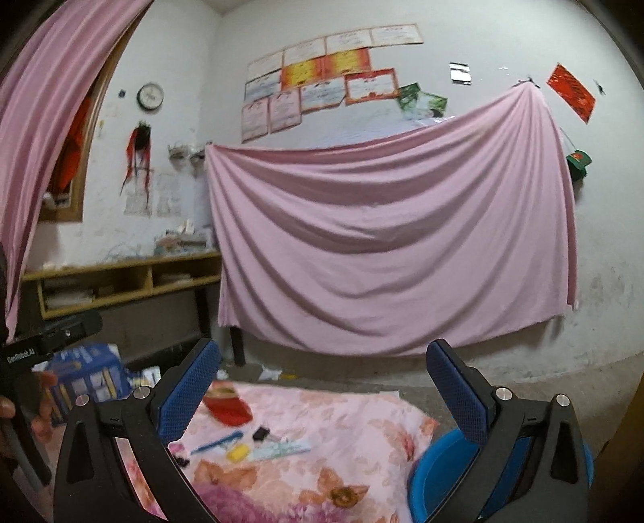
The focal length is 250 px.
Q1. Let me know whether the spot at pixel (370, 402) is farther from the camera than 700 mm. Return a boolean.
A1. false

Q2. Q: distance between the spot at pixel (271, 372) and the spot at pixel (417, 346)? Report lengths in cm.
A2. 83.2 cm

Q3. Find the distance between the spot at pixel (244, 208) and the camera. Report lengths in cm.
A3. 121.7 cm

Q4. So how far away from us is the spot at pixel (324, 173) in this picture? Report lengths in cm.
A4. 107.0 cm

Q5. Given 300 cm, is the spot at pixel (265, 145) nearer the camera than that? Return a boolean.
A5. true

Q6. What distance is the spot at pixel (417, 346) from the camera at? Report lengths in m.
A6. 0.965 m

